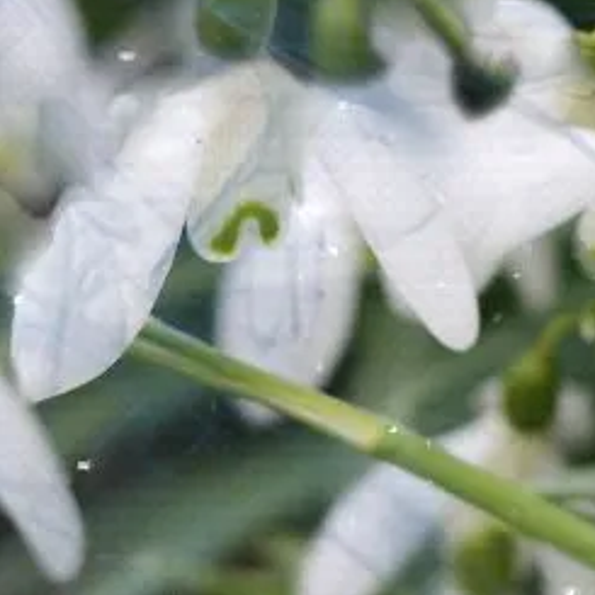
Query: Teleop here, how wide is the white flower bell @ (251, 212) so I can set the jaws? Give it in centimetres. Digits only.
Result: 2.7
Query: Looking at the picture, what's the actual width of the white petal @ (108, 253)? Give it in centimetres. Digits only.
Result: 0.8
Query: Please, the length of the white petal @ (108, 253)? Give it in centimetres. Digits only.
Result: 2.2
